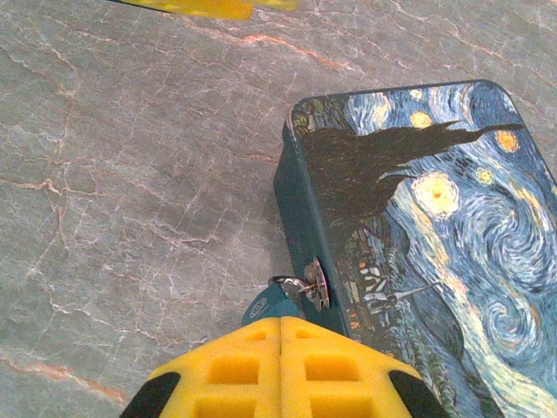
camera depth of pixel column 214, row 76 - 25 centimeters.
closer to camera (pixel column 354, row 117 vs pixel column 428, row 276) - Pixel column 428, row 276.
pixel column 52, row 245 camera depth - 20 centimeters.
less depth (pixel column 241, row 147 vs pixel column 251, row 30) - Pixel column 241, row 147.
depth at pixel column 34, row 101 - 22 centimeters.
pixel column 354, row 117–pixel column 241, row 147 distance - 9 centimeters.
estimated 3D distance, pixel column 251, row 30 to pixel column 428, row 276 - 23 centimeters.
